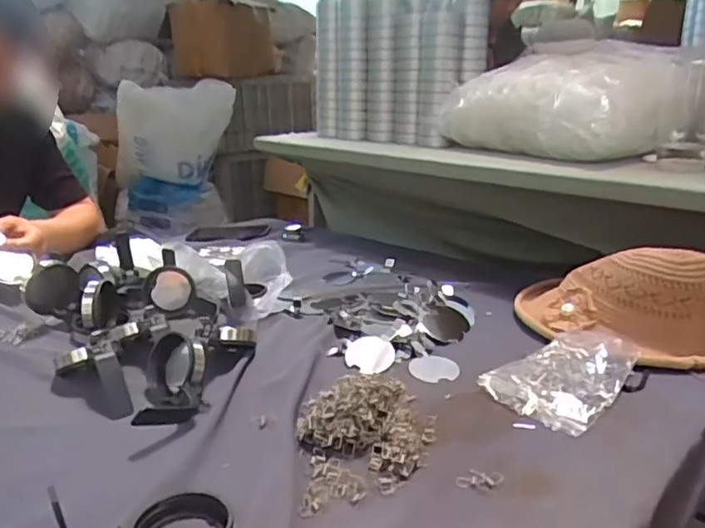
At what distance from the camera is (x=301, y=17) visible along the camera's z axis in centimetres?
262.5

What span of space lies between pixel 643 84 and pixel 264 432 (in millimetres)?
697

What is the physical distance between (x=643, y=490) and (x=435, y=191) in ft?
2.048

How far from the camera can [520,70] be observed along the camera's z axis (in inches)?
35.36

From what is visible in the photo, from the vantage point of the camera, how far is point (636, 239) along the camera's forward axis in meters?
0.806

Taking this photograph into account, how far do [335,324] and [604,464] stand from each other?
366 millimetres

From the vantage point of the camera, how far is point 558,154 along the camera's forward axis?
2.889ft

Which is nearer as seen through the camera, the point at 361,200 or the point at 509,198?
the point at 509,198

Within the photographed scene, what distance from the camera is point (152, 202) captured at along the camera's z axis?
2439 millimetres

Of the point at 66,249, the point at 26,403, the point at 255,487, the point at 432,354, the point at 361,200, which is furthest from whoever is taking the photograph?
the point at 361,200

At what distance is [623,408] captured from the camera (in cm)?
58.8

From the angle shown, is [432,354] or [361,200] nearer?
[432,354]

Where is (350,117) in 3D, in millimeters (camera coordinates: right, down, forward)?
(-4, -280, 1138)

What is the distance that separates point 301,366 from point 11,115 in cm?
69.5

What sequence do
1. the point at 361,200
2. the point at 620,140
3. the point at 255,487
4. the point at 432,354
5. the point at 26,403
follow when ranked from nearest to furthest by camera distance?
the point at 255,487, the point at 26,403, the point at 432,354, the point at 620,140, the point at 361,200

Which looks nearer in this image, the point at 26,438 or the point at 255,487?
the point at 255,487

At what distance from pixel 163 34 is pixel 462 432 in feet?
8.135

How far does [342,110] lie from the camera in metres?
1.146

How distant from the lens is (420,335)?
71.5 centimetres

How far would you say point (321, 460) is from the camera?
51.7 cm

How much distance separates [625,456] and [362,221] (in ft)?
2.941

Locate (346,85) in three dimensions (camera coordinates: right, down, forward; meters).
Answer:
(-0.012, -0.331, 1.107)

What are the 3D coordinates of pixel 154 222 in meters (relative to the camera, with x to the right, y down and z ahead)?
(-0.852, -0.177, 2.561)
